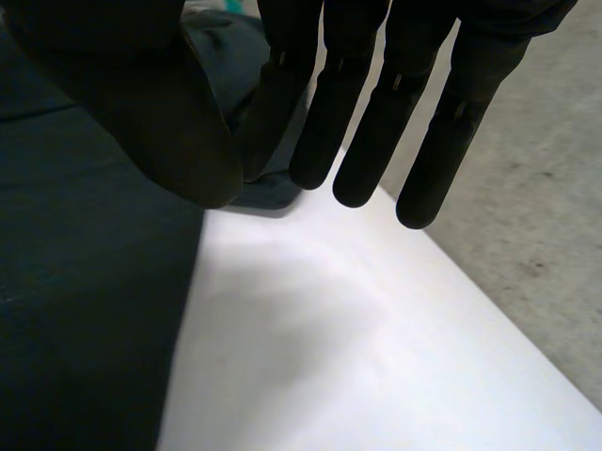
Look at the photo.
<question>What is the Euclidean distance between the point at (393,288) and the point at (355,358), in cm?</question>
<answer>roughly 11.1 cm</answer>
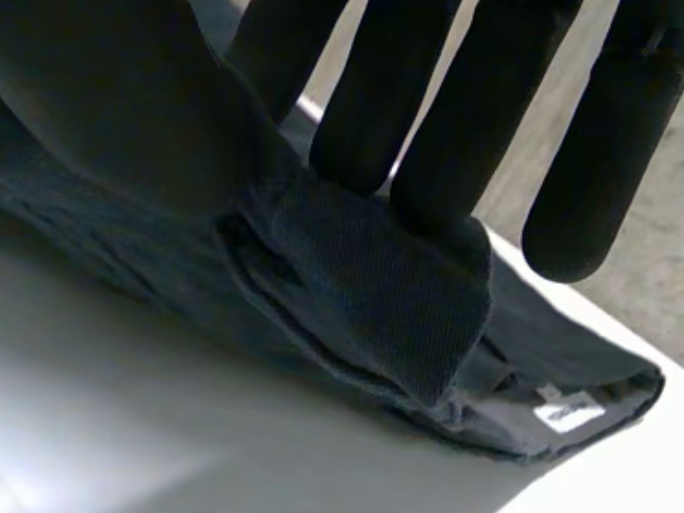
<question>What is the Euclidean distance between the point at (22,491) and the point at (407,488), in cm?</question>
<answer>roughly 13.9 cm</answer>
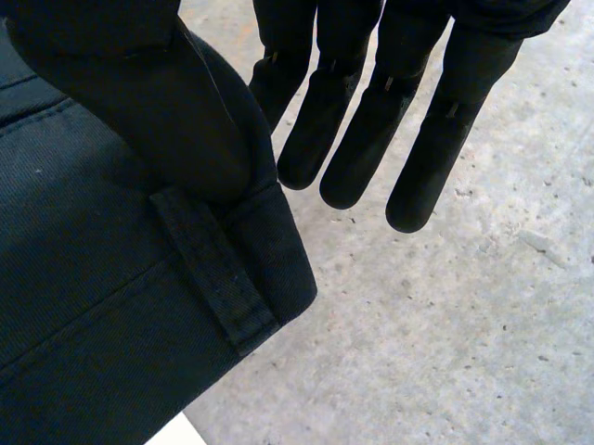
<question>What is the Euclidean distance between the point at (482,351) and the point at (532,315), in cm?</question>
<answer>roughly 8.4 cm</answer>
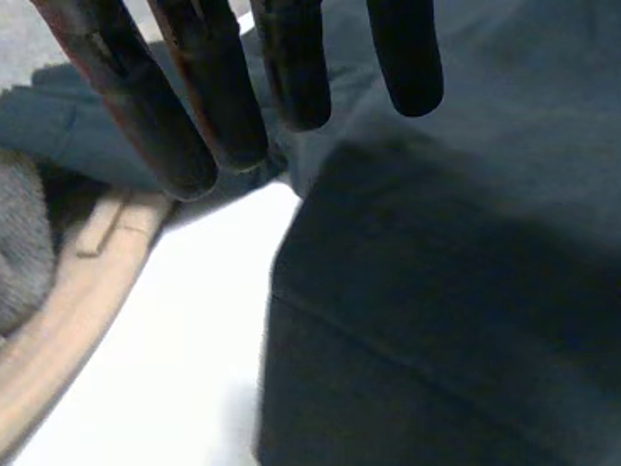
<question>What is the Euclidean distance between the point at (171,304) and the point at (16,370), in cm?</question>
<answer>roughly 6.3 cm</answer>
